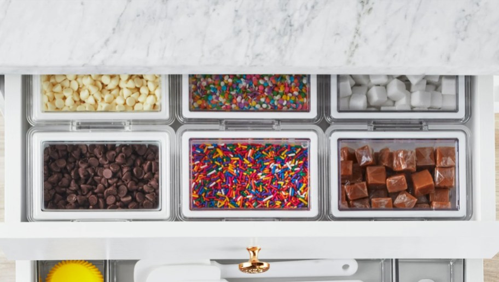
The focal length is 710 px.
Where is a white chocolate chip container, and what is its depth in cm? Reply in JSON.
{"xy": [101, 105], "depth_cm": 77.3}
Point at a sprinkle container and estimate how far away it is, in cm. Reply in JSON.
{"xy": [249, 172], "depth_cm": 77.4}
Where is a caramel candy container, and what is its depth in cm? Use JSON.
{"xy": [399, 174], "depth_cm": 77.5}
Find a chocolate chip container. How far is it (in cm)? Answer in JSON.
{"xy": [99, 173], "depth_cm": 76.9}
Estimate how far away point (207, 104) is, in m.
0.78
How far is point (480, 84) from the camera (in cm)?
77.6
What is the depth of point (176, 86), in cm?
78.6
